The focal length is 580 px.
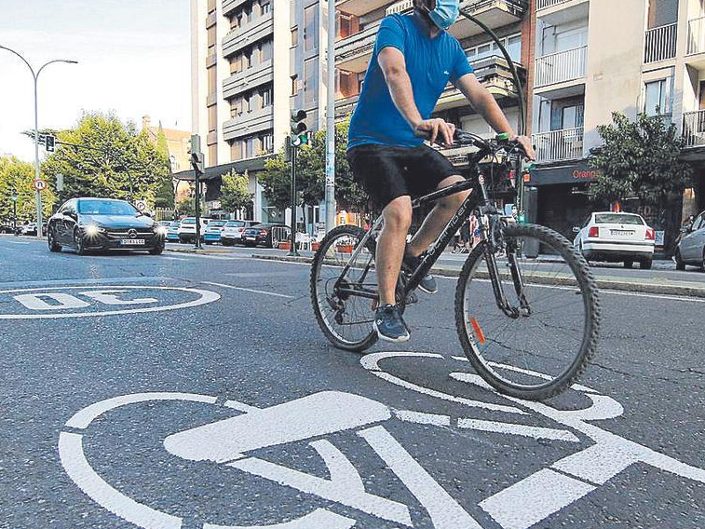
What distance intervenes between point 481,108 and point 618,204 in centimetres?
1817

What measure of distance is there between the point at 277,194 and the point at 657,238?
66.8 feet

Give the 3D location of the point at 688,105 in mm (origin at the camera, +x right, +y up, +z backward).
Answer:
(11813, 5589, -19305)

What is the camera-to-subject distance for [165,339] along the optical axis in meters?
4.01

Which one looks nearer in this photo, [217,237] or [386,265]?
[386,265]

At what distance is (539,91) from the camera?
24.0 metres

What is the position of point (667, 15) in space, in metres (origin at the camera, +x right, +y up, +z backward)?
(11.34, 8.99, -19.86)

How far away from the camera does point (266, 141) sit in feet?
136

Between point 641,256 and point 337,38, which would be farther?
point 337,38

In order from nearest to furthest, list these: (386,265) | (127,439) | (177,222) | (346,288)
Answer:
(127,439) < (386,265) < (346,288) < (177,222)

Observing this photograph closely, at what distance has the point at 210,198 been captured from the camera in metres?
50.7

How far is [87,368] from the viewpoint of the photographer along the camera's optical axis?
10.7ft

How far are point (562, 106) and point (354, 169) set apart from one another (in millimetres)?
23523

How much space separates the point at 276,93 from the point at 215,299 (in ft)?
118

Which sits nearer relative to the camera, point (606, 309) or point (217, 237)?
point (606, 309)

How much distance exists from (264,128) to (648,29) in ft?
87.4

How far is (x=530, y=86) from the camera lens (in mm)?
24632

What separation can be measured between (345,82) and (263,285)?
1198 inches

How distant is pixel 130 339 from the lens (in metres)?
4.02

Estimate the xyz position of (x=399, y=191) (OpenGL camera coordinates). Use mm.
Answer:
(257, 394, -3117)

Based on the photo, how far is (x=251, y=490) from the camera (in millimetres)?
1737

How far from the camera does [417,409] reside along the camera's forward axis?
243 centimetres

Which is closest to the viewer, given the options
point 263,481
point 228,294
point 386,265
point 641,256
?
point 263,481
